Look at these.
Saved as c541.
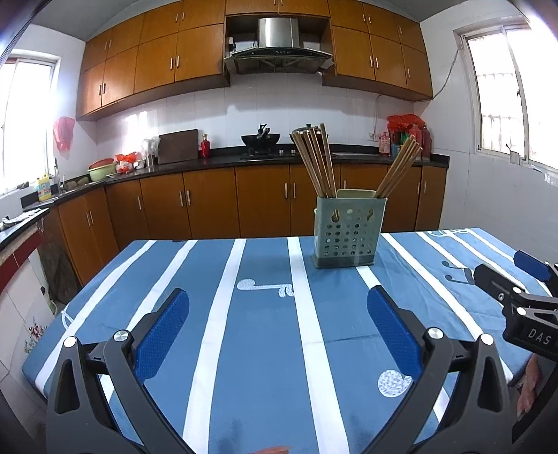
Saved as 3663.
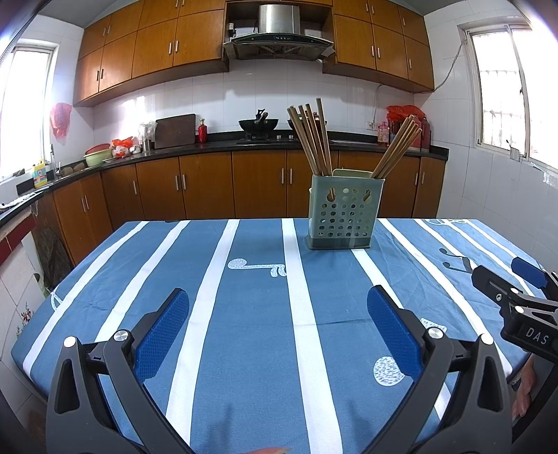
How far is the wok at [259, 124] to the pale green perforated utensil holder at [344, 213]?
1.30 m or so.
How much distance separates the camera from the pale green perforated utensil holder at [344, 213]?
The camera is 0.37 m from the pale green perforated utensil holder at [344, 213].
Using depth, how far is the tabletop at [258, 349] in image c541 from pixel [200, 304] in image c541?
Estimated: 0.13 m.
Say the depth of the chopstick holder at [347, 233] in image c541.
The chopstick holder at [347, 233] in image c541 sits about 0.38 m away.
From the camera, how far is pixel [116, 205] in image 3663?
That's 1.38 m.
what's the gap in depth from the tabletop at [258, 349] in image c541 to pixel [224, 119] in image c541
Pixel [224, 119] in image c541 is farther by 1.52 m.
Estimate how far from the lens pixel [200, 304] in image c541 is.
0.31 m.
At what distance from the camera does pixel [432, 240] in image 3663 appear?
0.43 m from the camera.
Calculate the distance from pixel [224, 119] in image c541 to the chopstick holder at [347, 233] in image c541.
Just about 1.80 m.
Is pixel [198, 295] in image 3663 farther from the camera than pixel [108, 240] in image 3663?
no
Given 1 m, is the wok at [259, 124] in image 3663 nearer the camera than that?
no
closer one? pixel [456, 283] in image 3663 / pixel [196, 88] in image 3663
Pixel [456, 283] in image 3663.
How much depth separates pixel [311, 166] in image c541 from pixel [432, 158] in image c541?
Around 1.37 m deeper.
